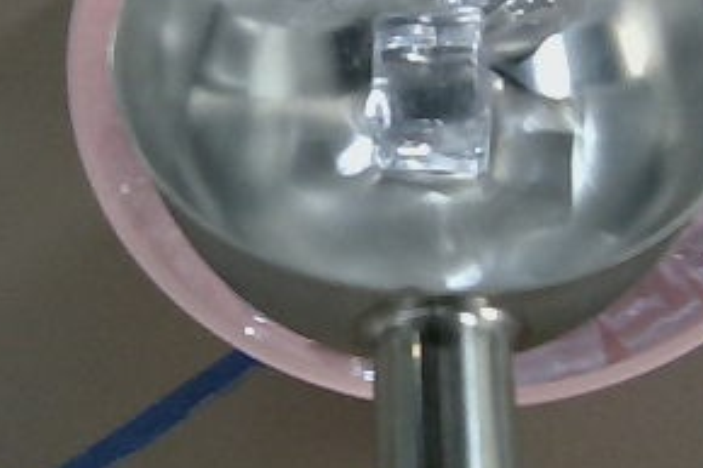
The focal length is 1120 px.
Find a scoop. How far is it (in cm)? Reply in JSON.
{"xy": [238, 69], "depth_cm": 17.8}
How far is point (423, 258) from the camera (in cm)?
15.3
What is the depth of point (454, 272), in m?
0.150
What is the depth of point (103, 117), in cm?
29.8
